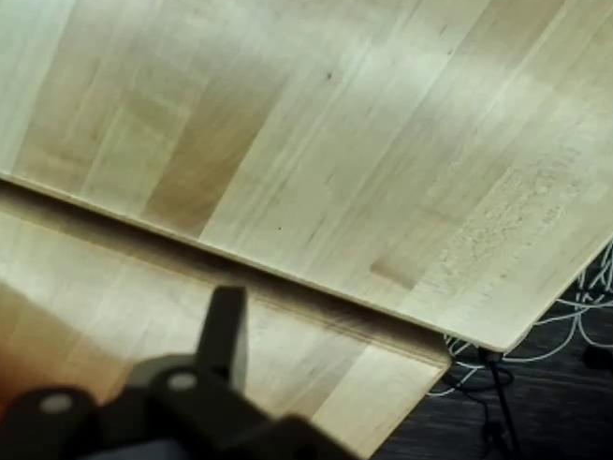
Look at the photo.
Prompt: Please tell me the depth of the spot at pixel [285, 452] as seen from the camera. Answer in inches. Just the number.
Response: 3.6

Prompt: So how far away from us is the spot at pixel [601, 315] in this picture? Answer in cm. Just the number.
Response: 191.7

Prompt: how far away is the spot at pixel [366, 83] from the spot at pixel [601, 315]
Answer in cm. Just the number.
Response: 185.8

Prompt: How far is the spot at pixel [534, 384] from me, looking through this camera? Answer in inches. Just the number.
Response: 79.5

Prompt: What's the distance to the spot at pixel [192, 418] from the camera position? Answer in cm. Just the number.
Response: 10.5

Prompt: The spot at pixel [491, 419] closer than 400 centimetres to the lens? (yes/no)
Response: Yes.

